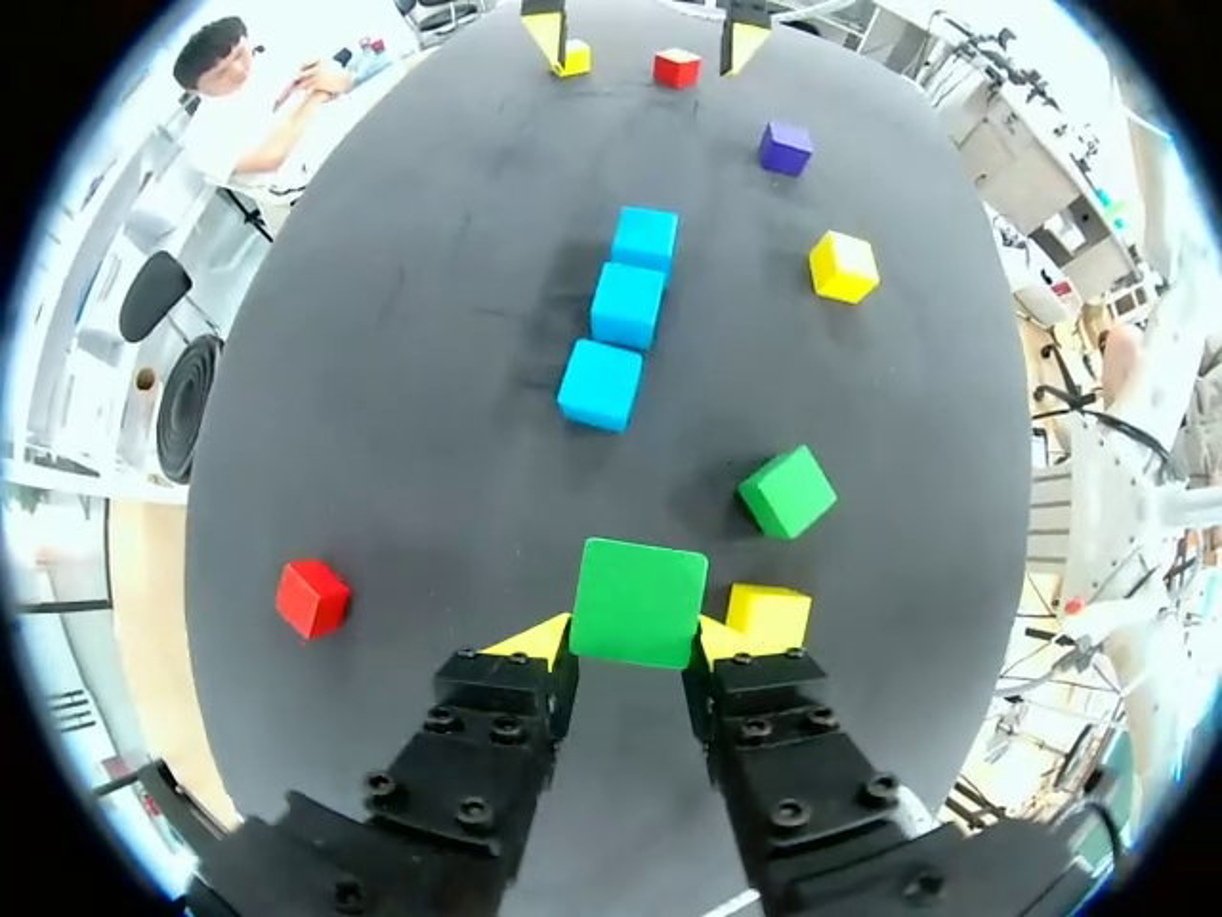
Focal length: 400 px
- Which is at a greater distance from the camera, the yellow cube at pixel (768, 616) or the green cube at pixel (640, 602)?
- Given the yellow cube at pixel (768, 616) and the green cube at pixel (640, 602), the farther one from the lens is the yellow cube.
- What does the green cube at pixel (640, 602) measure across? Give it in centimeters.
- For the green cube at pixel (640, 602), the width is 3.2 centimeters.
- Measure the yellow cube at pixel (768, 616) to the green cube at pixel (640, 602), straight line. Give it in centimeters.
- The green cube at pixel (640, 602) lies at a distance from the yellow cube at pixel (768, 616) of about 8.8 centimeters.
